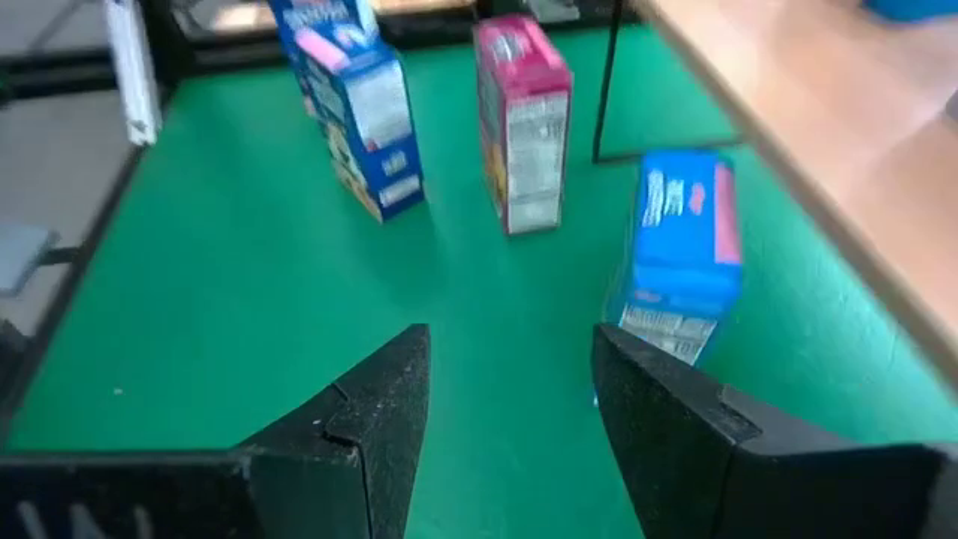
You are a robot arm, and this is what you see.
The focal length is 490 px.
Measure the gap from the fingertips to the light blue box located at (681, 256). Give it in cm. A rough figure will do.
roughly 10 cm
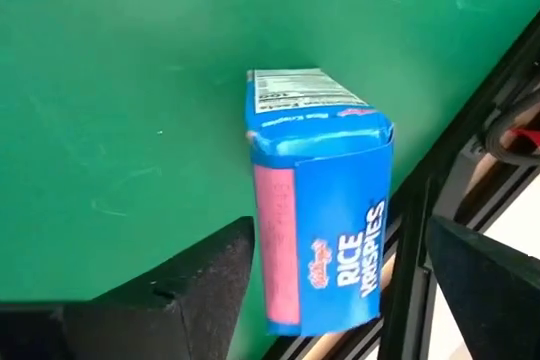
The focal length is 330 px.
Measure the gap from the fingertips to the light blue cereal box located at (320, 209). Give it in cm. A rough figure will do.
roughly 2 cm
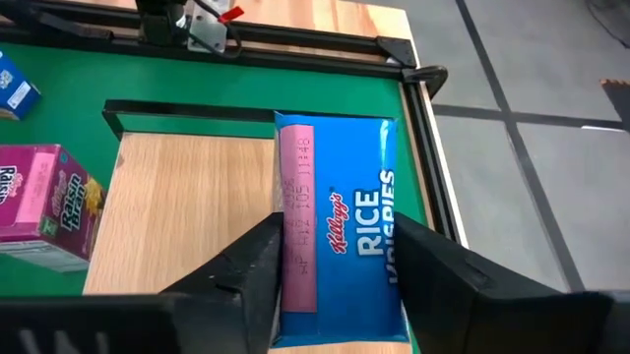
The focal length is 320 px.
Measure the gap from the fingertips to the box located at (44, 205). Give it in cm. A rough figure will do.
roughly 23 cm
